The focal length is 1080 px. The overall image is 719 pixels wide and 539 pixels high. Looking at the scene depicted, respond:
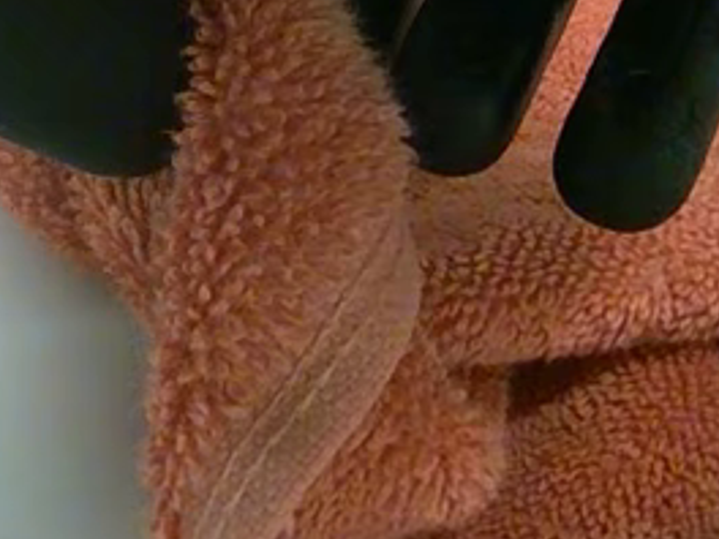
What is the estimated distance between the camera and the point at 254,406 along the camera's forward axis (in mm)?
98

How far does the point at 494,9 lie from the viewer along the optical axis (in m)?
0.12

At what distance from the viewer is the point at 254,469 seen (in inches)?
3.86

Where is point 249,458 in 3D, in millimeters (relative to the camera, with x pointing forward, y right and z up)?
(98, -10, -17)

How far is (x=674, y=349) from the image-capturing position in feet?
0.49

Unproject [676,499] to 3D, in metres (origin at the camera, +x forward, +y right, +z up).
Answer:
(0.132, 0.038, -0.027)

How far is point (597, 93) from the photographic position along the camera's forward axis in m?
0.12

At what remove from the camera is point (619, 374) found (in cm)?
14.7

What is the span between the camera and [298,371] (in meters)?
0.10

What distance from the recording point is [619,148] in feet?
0.38

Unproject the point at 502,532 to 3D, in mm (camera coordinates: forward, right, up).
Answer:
(132, 17, -31)

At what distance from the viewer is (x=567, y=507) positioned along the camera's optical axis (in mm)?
133
